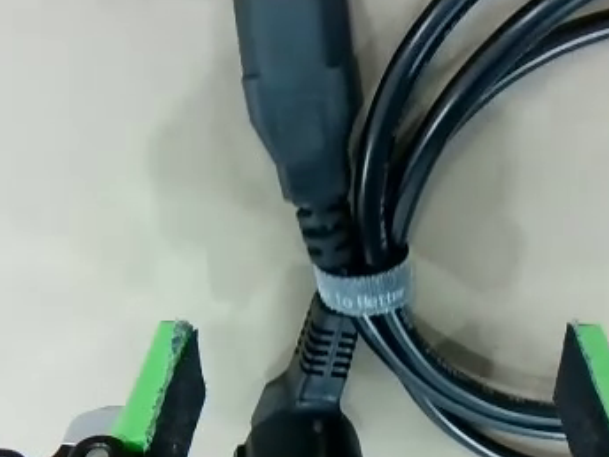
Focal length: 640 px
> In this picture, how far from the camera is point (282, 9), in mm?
Depth: 117 millimeters.
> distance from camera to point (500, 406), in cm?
It's 16.6 centimeters away.
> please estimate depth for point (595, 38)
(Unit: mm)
Approximately 122 millimeters.
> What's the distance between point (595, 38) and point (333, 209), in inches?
The distance is about 2.7 inches.
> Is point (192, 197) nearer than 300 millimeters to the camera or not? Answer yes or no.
yes
